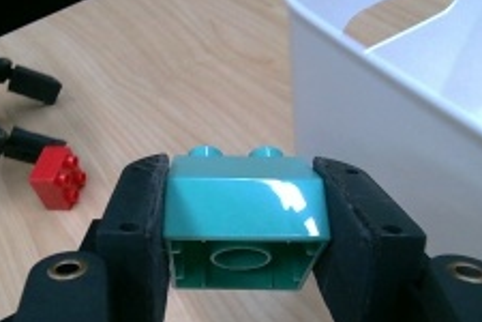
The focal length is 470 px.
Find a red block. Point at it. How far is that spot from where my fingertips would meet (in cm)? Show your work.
Where the fingertips would meet: at (239, 207), depth ≈ 11.2 cm
Red block: at (56, 174), depth ≈ 30.2 cm
Forward = object depth - fingertip depth = 30.2 - 11.2 = 19.0 cm
Right of the fingertips ≈ -10.3 cm
Down from the fingertips ≈ -1.0 cm
Straight-line distance = √(forward² + right² + down²) = √(19.0² + (-10.3)² + (-1.0)²) = 21.6 cm
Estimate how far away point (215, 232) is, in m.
0.09
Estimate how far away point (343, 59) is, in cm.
15.0
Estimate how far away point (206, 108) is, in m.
0.37
